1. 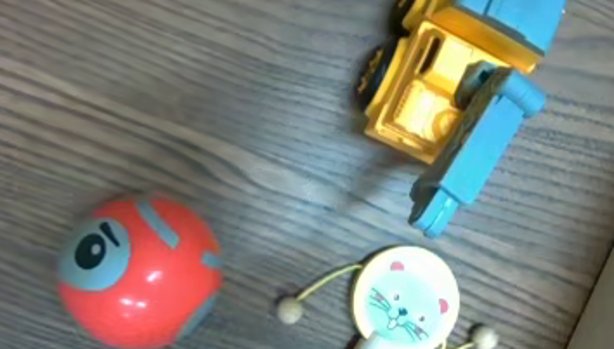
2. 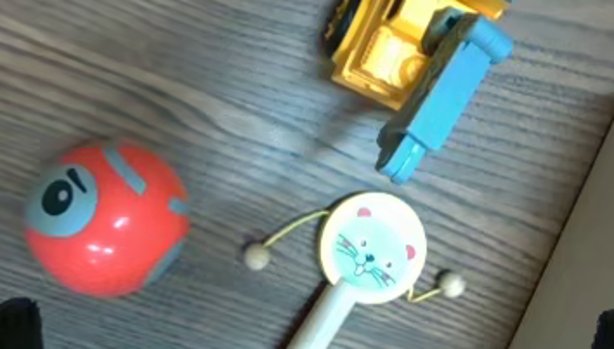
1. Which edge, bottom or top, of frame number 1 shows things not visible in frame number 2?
top
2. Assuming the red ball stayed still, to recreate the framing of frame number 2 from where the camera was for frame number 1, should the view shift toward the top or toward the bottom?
toward the bottom
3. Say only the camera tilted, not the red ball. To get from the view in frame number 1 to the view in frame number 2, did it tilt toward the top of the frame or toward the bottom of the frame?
toward the bottom of the frame
